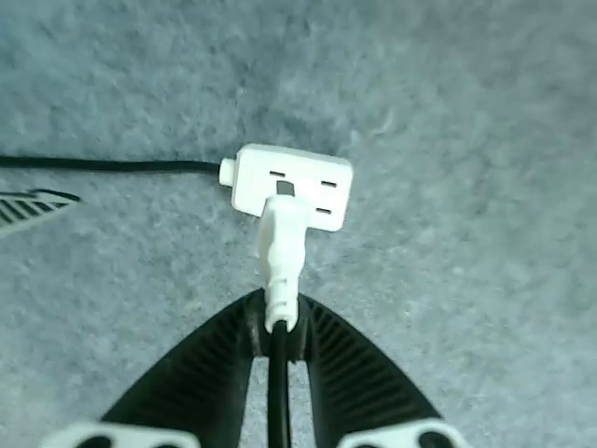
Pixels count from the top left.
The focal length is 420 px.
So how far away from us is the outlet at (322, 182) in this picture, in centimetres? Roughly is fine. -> 18 centimetres
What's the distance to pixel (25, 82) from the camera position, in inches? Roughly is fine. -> 7 inches
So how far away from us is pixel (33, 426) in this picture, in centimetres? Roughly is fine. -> 24 centimetres
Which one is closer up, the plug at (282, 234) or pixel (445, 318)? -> the plug at (282, 234)
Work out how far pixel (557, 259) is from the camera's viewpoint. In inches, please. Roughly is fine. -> 8 inches
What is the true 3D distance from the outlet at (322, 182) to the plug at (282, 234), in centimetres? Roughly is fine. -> 7 centimetres
